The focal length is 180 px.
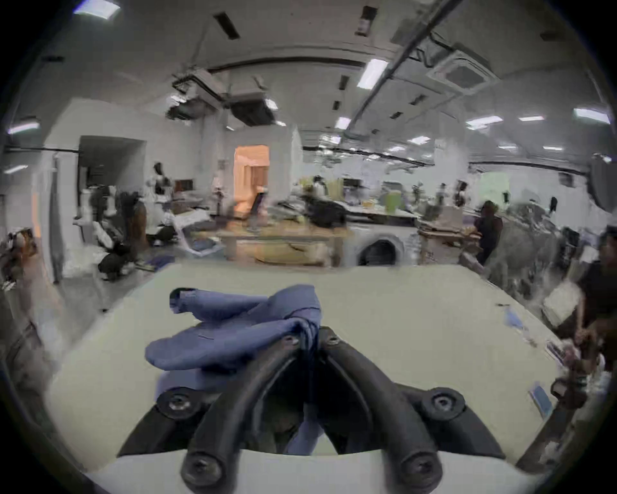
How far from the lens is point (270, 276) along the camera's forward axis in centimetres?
86.6

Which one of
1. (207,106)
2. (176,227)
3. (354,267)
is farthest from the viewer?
(207,106)

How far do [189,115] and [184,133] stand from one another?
60.5cm

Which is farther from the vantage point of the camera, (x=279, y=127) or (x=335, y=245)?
(x=279, y=127)

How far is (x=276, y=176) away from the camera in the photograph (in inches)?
223.00

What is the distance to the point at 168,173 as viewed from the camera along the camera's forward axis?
361.8 cm

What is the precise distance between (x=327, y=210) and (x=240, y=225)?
57.9 centimetres

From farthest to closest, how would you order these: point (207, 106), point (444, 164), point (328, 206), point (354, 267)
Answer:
point (444, 164) → point (207, 106) → point (328, 206) → point (354, 267)

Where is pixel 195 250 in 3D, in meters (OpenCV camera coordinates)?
(-1.097, 0.030, 1.559)

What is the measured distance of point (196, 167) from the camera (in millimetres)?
4675

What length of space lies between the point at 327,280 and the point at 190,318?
24.08 inches

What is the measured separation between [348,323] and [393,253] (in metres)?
0.98

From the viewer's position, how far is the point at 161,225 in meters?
2.69

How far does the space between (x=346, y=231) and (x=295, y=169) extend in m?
5.98

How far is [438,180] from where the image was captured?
206.77 inches

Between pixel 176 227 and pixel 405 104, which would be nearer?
pixel 176 227

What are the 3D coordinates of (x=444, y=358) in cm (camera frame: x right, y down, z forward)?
(40.4, 33.0, 37.8)

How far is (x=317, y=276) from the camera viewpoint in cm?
90.9

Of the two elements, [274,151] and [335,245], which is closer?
[335,245]

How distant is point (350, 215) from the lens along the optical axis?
1.24 meters

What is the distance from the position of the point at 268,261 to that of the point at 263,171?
528.8 centimetres

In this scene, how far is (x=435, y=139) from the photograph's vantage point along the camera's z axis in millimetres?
4957

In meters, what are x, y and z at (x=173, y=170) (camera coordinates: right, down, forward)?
(-3.655, -2.087, 3.773)
